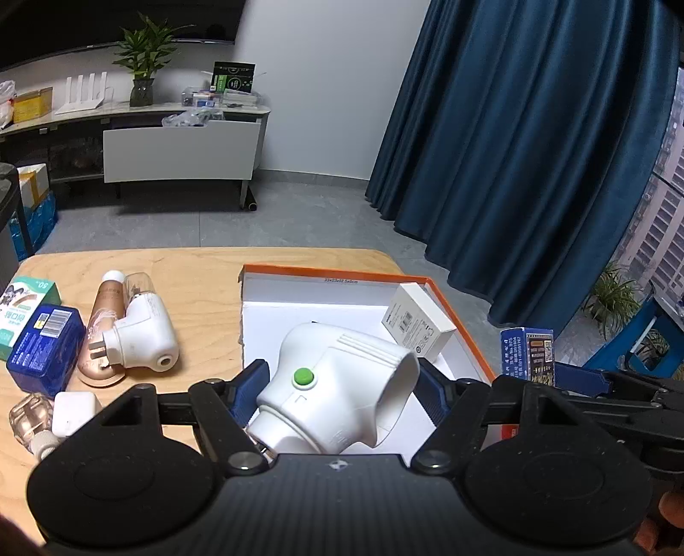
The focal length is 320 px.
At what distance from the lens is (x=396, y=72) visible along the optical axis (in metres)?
1.43

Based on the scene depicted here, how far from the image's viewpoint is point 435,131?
127.6 cm

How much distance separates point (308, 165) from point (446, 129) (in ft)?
2.64

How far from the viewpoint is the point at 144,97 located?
0.93 metres

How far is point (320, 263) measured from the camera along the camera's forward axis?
1.444 ft

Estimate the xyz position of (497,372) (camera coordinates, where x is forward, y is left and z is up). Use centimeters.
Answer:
(94.4, -50.7, -25.4)

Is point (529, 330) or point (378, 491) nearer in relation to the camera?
point (378, 491)

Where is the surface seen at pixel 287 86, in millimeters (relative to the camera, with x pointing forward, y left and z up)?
(1343, 285, 1054)

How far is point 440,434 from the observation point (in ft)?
0.23

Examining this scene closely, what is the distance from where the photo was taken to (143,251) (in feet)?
1.19

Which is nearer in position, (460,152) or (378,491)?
(378,491)

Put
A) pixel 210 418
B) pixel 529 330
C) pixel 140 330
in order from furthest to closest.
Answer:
pixel 140 330 > pixel 529 330 > pixel 210 418

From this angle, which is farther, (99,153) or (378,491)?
(99,153)

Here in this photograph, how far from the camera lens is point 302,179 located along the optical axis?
173.6cm

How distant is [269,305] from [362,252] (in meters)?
0.20

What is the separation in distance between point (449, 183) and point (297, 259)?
3.838 feet

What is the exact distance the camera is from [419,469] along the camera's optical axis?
57 mm

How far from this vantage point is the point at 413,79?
1.33m

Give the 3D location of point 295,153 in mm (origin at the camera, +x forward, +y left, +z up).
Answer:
(1623, 269, 781)

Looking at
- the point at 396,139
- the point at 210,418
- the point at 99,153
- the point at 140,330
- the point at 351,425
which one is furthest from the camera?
the point at 396,139

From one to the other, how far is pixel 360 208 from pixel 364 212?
0.04 meters

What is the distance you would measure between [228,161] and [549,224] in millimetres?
1179

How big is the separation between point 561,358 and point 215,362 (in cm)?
135.4
